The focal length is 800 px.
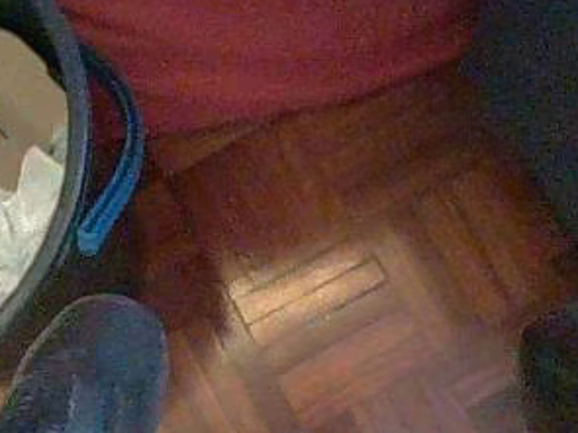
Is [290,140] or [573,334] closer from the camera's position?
[573,334]

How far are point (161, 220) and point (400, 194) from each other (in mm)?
205

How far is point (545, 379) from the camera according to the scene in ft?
0.31

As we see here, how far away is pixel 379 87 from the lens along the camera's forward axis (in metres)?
0.68

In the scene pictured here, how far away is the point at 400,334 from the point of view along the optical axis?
647 millimetres

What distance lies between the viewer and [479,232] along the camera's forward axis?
0.67 meters

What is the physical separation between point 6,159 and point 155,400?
469 mm

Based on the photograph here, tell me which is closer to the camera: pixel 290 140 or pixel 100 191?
pixel 100 191

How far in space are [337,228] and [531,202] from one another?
0.542ft

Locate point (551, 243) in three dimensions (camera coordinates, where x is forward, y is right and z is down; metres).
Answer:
(0.660, 0.218, 0.024)

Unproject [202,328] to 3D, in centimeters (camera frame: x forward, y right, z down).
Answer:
(65.3, -7.4, 9.4)

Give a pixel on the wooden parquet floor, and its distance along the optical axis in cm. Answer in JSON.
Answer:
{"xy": [341, 277], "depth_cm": 66.1}

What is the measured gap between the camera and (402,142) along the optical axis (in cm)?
68.8

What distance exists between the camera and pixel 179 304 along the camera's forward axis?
0.66 metres

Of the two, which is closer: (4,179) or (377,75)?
(4,179)

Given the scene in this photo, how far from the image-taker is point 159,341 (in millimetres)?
97

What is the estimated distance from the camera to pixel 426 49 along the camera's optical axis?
662 mm

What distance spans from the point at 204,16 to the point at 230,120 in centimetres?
14.7
